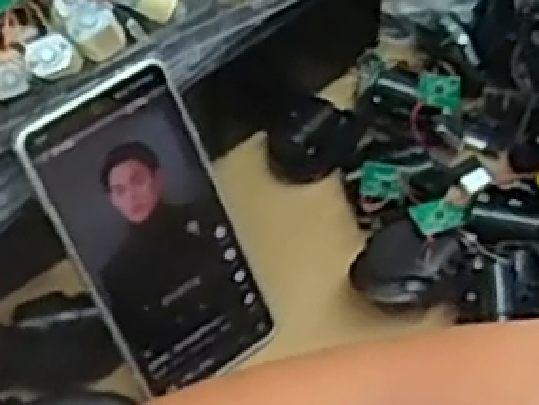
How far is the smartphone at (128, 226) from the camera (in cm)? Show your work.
Opposite edges: (80, 92), (221, 373)
Physical size parallel to the image plane ≈ 14.9 cm
Size in pixels = √((221 − 80)² + (373 − 92)²) = 314 px
Focal length ≈ 1120 px
Distance = focal length × physical size / size in pixels = 1120 × 14.9 / 314 = 53.1 cm
